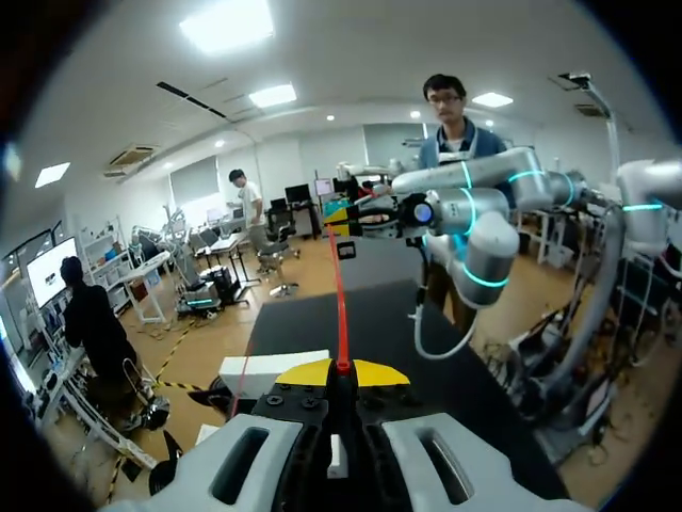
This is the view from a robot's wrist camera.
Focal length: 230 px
What is the depth value of point (350, 99)?
=> around 3.16 m
Estimate the distance that separates point (484, 324) and point (205, 252).
=> around 2.95 m
the camera and point (484, 324) more than 0.7 m apart? Return a boolean.
=> true
How far into the scene is point (249, 289), counting from the camera?
=> around 2.96 m
how far between point (350, 99) and point (315, 168)
=> around 2.07 m
